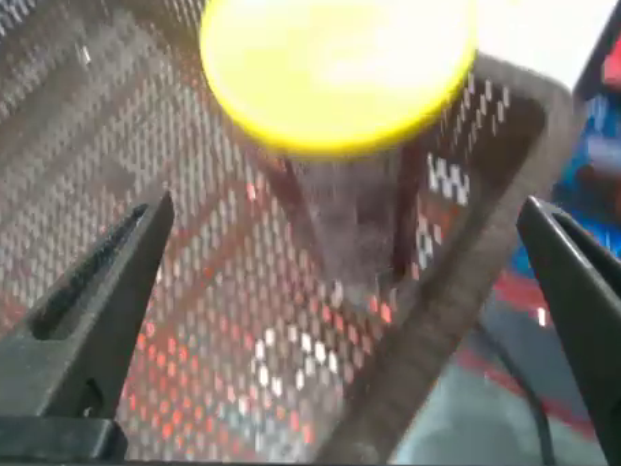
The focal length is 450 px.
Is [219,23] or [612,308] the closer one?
[612,308]

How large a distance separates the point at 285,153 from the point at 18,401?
77mm

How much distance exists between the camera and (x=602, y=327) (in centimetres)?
9.1

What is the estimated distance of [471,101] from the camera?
0.274m

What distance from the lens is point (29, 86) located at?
430 millimetres

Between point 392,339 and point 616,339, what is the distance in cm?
20.7

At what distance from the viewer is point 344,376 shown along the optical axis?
0.289 meters

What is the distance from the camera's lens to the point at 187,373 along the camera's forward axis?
1.013 ft

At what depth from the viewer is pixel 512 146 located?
27.3cm

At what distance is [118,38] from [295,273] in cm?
30.5

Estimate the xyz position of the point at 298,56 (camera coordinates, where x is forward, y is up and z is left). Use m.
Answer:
(0.117, 0.046, 0.003)

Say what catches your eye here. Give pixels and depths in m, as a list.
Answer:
- can [337, 66]: 0.114 m

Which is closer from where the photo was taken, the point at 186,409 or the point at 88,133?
the point at 186,409

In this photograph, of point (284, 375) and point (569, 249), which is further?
point (284, 375)

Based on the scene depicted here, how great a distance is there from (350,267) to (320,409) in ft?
0.424

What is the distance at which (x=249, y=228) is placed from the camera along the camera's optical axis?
0.342 meters

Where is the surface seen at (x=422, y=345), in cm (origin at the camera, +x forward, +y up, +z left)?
(20.9, -5.3, -5.3)

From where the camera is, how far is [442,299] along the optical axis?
0.214 m
